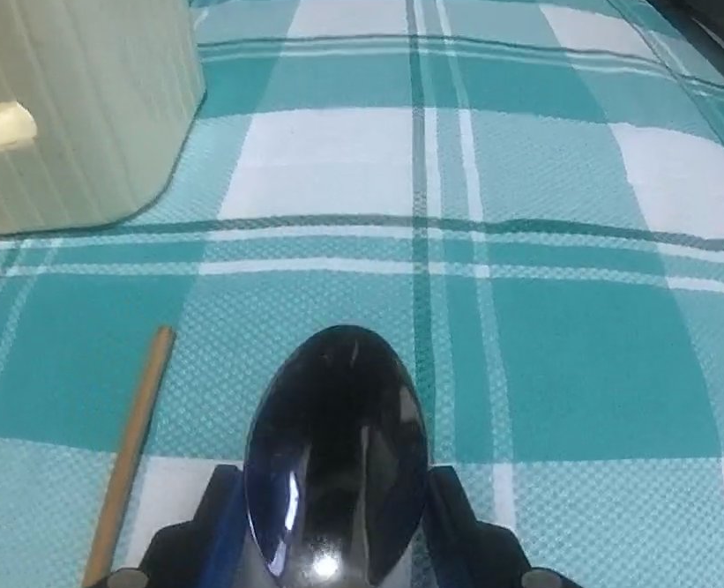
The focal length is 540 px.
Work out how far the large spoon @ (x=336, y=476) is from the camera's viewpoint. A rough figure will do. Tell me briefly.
I'd say 4 inches.
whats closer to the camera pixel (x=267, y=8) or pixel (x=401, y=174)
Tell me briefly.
pixel (x=401, y=174)
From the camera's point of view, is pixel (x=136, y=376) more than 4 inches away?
Yes
